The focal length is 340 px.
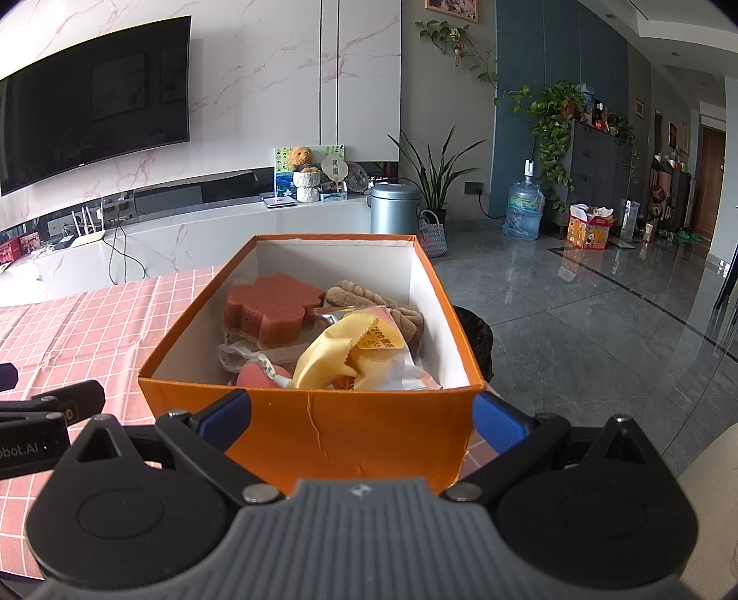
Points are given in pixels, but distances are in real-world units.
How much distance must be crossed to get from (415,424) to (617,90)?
4134 mm

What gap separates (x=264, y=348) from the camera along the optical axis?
0.975 feet

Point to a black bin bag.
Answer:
[475, 333]

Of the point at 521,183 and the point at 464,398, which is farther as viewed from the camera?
the point at 521,183

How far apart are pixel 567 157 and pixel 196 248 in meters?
2.569

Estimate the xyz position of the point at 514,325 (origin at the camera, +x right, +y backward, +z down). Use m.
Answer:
(0.602, -1.291, 0.059)

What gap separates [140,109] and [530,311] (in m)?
2.057

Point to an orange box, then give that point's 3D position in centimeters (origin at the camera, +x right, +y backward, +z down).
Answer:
(314, 420), at (-2.9, -19.4, 6.4)

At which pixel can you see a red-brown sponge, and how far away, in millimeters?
[268, 309], 305 millimeters

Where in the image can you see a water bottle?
[524,210]

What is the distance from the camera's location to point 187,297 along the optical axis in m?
0.537

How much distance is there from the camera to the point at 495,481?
2.40 inches

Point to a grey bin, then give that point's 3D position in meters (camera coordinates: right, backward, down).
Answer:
(395, 208), at (0.147, -1.581, -0.482)

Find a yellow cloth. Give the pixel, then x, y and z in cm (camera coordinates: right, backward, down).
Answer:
(342, 351), at (-1.6, -25.4, 3.0)

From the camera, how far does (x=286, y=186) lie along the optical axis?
175.8cm

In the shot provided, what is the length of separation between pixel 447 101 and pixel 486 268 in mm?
1127

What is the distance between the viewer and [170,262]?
146.9 centimetres

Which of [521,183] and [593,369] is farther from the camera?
[521,183]

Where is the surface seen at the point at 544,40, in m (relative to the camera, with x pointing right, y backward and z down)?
(1.443, -1.821, -2.151)

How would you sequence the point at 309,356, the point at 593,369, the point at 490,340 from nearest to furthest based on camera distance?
1. the point at 309,356
2. the point at 490,340
3. the point at 593,369

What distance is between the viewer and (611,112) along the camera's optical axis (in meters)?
2.399

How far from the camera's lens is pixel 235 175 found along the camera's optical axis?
64.87 inches

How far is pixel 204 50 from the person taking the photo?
49.01 inches
